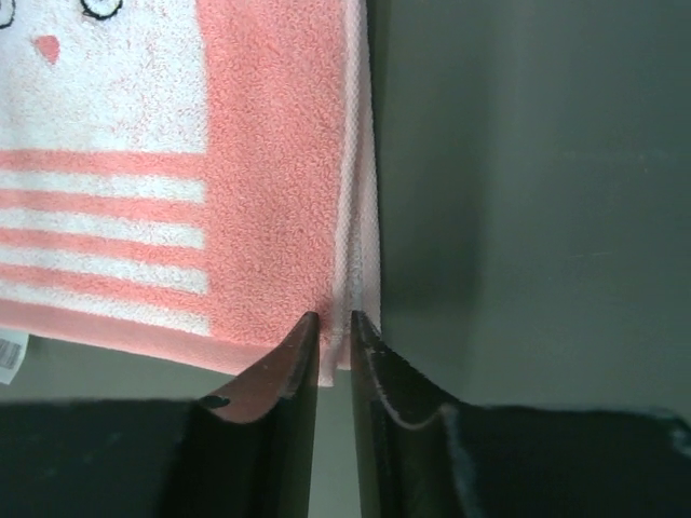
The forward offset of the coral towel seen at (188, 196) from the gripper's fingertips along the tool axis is 41 millimetres.
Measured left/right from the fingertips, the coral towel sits 55 millimetres left.
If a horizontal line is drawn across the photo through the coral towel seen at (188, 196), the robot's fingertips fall below it.
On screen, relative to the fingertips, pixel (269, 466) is lower.
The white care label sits 182 millimetres from the gripper's fingertips.
